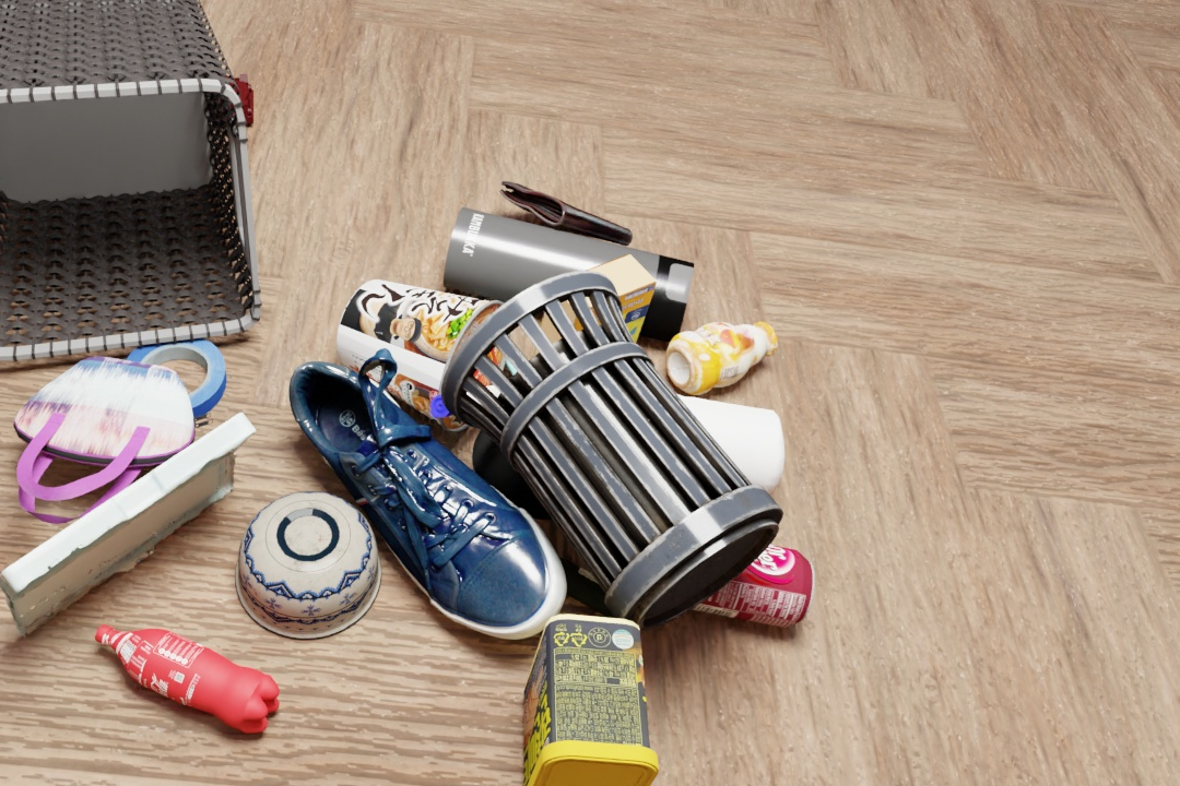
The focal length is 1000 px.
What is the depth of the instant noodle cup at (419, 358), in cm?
90.3
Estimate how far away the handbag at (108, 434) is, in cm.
78.2
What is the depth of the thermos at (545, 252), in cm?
100.1
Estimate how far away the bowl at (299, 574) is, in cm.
78.0
